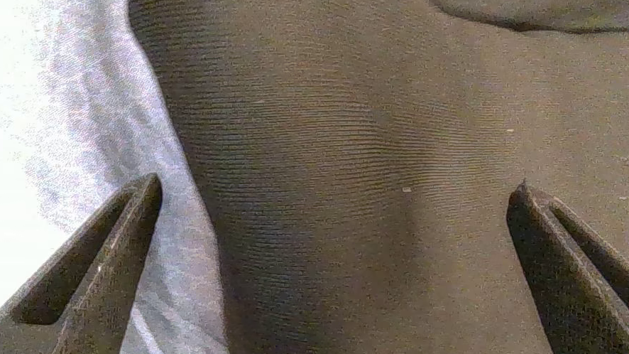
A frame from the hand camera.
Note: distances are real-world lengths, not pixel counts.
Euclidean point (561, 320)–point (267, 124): 0.080 meters.
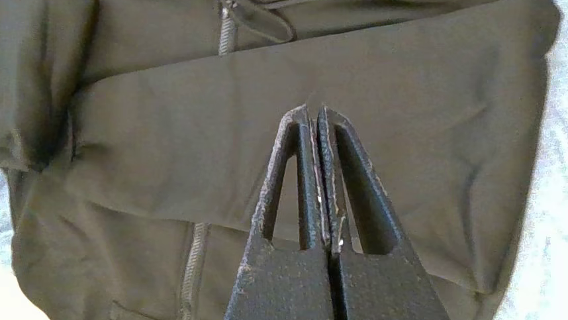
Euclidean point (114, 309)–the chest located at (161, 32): 0.319 meters.
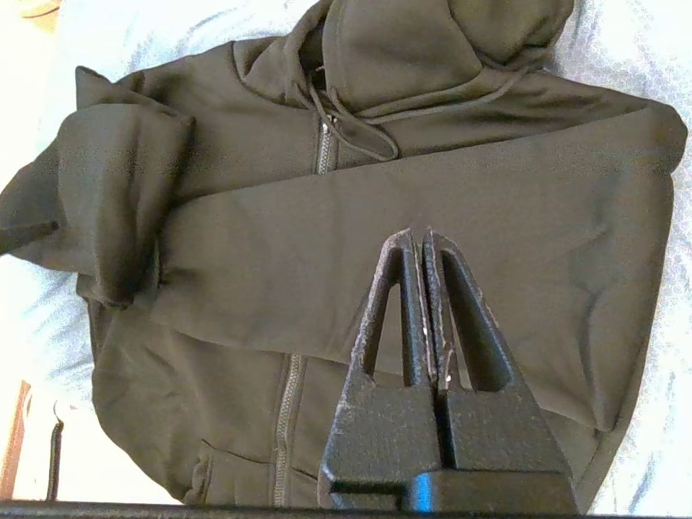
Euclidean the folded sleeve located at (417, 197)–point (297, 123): 0.146 meters.
